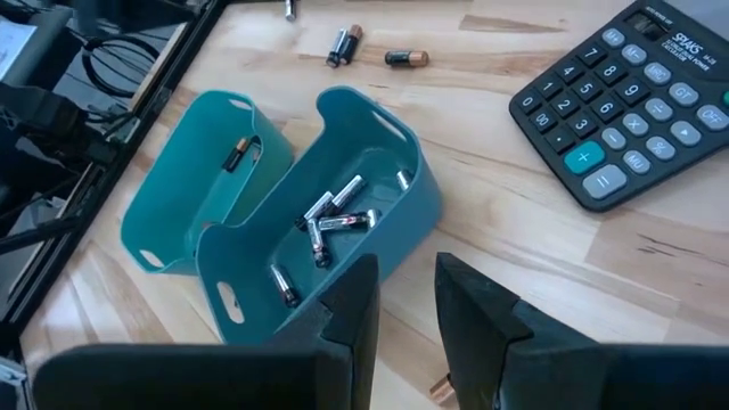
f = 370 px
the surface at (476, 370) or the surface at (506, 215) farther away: surface at (506, 215)
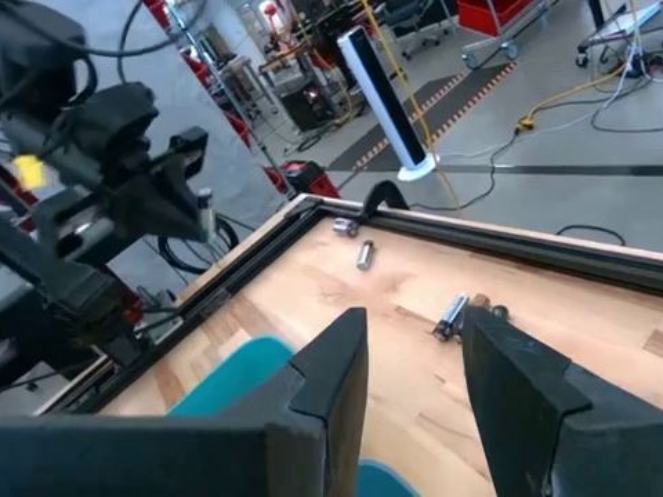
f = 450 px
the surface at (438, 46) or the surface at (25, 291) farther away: surface at (438, 46)
